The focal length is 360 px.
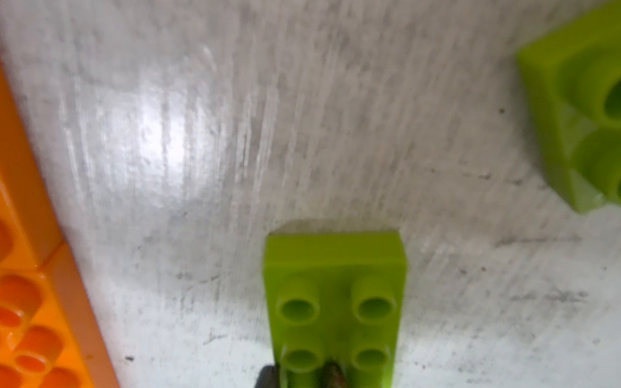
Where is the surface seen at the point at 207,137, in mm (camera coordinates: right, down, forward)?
(-22, -11, 75)

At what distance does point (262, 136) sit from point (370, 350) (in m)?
0.058

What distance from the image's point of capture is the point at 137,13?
0.062m

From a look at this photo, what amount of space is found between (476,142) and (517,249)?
0.033 m

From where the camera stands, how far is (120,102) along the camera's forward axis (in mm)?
70

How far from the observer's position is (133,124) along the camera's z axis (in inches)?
2.86

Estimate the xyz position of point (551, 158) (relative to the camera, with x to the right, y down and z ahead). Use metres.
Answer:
(0.047, -0.007, 0.073)

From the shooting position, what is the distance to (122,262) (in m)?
0.091

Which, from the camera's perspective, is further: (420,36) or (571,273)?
(571,273)

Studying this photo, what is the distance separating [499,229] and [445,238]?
13 millimetres

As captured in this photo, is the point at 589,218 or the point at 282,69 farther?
the point at 589,218

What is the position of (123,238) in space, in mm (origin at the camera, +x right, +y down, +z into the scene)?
(-47, 10, 87)

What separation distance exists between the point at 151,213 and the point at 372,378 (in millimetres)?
69

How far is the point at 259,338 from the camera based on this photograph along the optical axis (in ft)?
0.356

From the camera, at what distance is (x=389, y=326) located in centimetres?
8.9

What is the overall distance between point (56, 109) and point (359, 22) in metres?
0.062

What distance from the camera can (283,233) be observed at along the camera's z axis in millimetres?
88

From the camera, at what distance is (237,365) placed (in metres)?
0.115

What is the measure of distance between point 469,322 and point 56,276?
110 millimetres

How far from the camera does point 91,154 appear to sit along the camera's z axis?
0.075m

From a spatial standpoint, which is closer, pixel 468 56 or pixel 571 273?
pixel 468 56
